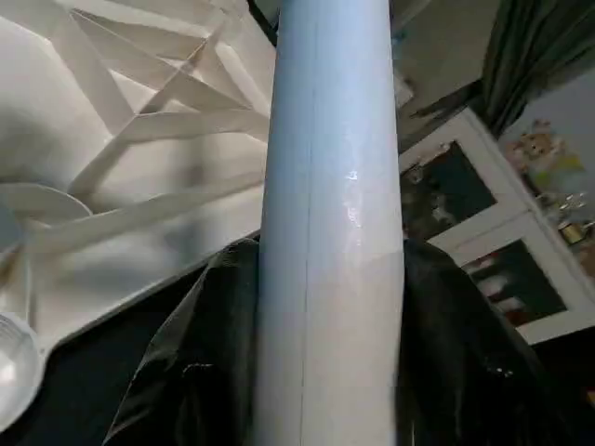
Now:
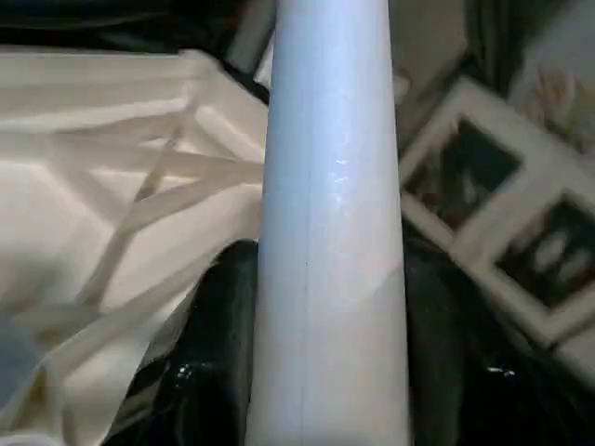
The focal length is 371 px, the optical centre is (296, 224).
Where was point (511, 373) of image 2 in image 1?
on the gripper
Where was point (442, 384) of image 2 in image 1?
on the gripper
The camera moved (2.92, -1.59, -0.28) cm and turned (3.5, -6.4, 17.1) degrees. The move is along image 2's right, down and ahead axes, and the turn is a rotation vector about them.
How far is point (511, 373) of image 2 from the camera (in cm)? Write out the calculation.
Match in image 1: it moves with the camera, so can't triangulate
Depth ~ 6.0 cm
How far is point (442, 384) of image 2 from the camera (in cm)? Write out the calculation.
Match in image 1: it moves with the camera, so can't triangulate
Depth ~ 7.2 cm
